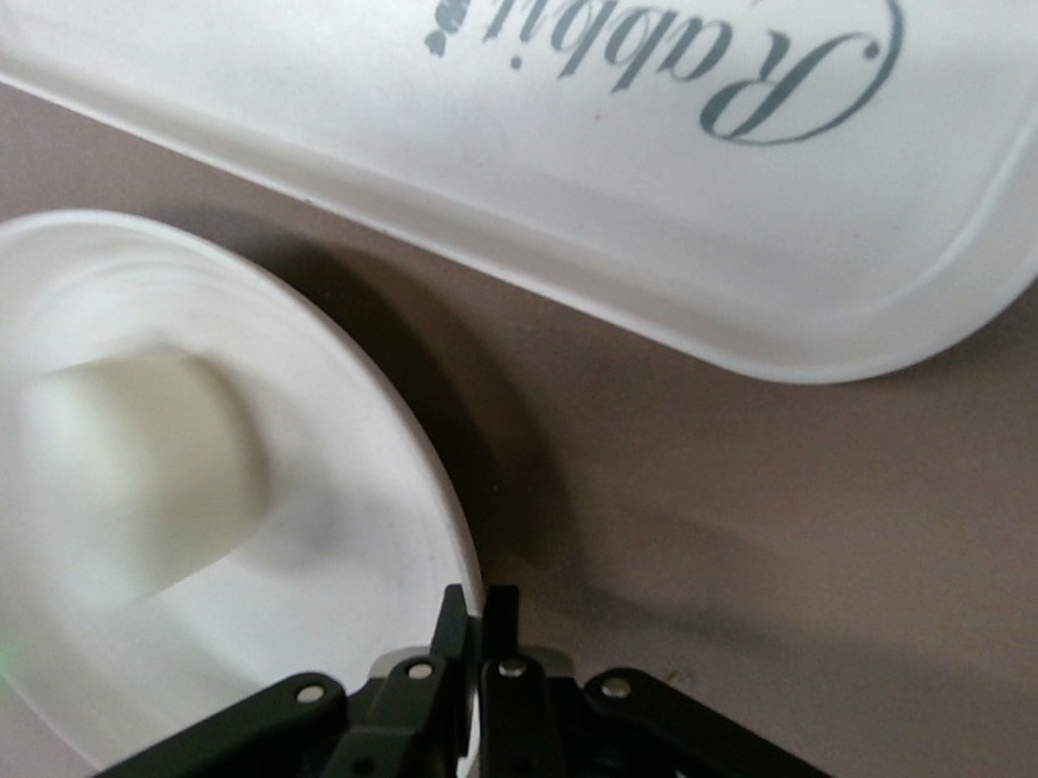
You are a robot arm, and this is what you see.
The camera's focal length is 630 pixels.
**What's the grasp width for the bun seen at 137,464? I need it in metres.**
0.06 m

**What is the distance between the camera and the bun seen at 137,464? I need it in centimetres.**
15 cm

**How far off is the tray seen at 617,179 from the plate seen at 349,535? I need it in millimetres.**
121 mm

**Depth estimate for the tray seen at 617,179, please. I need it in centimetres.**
12 cm

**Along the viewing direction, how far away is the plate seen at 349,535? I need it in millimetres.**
178 mm

